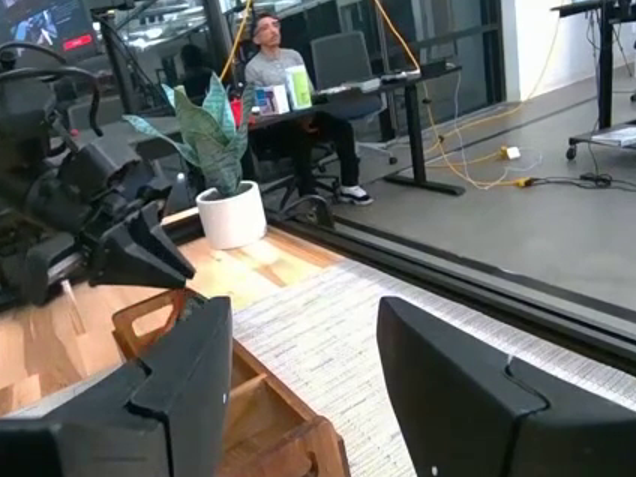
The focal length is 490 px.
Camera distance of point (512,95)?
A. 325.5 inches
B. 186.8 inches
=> B.
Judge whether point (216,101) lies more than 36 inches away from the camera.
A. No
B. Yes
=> A.
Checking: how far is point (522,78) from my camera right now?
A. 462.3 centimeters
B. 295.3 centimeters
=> A.
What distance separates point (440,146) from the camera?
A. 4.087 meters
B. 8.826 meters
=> A.
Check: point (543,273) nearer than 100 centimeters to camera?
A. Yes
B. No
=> B.
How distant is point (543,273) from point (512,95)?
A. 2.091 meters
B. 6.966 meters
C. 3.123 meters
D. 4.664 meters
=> C.
